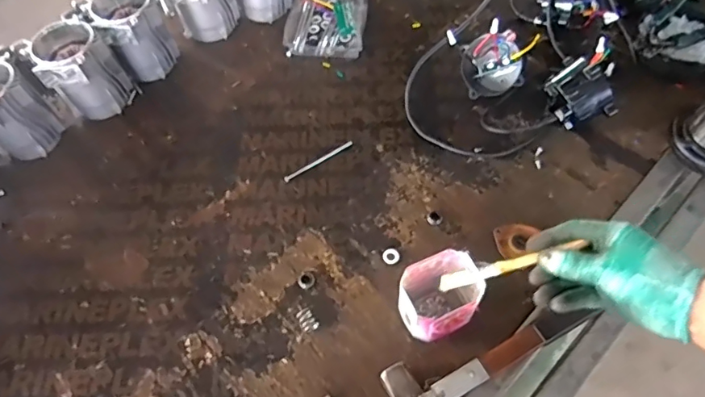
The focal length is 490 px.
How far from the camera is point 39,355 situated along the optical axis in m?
0.66

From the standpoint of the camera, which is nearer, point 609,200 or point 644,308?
point 644,308

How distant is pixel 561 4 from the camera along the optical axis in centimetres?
85.9

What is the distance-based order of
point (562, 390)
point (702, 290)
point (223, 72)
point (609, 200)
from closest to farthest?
point (702, 290) < point (562, 390) < point (609, 200) < point (223, 72)

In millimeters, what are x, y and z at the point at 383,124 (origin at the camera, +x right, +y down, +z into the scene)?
(52, -123, 822)

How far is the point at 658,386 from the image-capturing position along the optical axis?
1242 millimetres

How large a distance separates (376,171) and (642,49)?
1.627ft

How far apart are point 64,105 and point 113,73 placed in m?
0.12

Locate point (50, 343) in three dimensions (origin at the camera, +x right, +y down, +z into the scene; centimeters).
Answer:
(-40.6, 19.5, 66.4)

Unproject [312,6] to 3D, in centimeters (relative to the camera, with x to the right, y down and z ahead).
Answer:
(-7.7, -37.0, 95.1)

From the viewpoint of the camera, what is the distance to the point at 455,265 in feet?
2.03

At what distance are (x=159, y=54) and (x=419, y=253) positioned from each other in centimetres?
56.5

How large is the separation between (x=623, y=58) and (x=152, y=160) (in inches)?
32.40

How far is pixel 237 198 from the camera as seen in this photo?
76.6 cm

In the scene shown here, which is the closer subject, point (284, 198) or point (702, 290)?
point (702, 290)

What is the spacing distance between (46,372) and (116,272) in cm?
15.0

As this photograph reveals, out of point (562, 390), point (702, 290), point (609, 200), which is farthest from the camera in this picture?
point (609, 200)

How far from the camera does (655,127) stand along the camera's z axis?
2.733 feet

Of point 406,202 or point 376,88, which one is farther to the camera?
point 376,88

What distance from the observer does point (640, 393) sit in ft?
4.12

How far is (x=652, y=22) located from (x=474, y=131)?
0.36 m

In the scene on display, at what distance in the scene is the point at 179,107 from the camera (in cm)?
86.0

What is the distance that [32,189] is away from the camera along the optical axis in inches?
31.12
